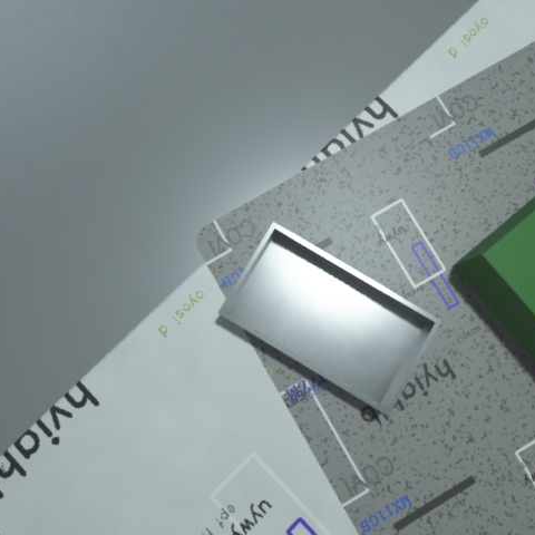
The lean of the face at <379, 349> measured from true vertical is 90°.
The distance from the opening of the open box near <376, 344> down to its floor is 0.030 m.
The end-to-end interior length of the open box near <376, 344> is 0.154 m.
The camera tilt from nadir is 7°.
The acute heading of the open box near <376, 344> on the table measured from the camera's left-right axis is 31°.
